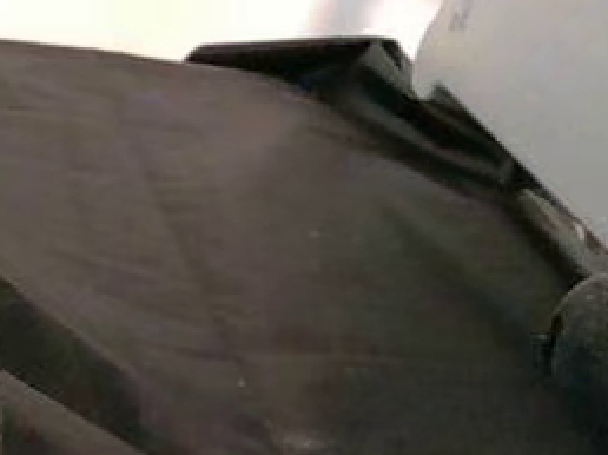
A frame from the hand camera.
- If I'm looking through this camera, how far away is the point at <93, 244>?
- The point at <93, 244> sits about 30 centimetres away.
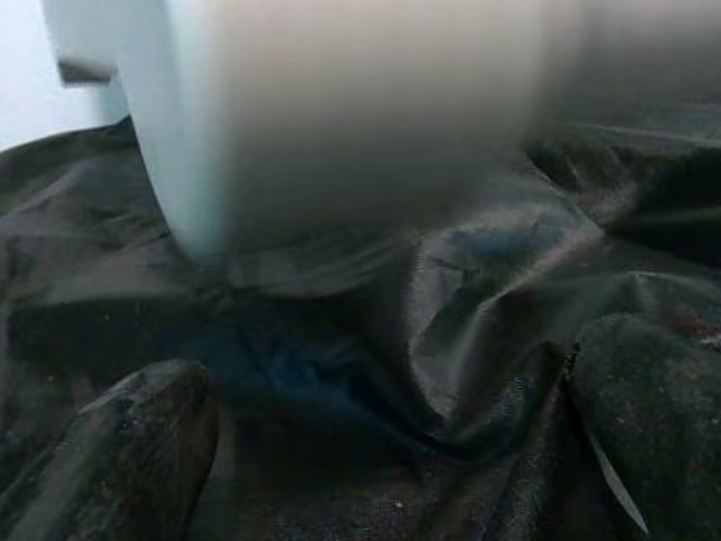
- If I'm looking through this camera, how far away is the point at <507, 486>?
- The point at <507, 486> sits about 10 centimetres away.
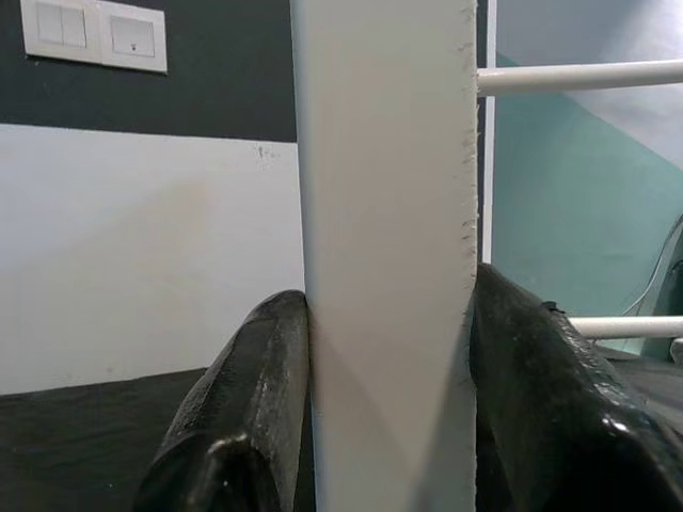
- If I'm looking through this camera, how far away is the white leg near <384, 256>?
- The white leg near <384, 256> sits about 9 centimetres away.
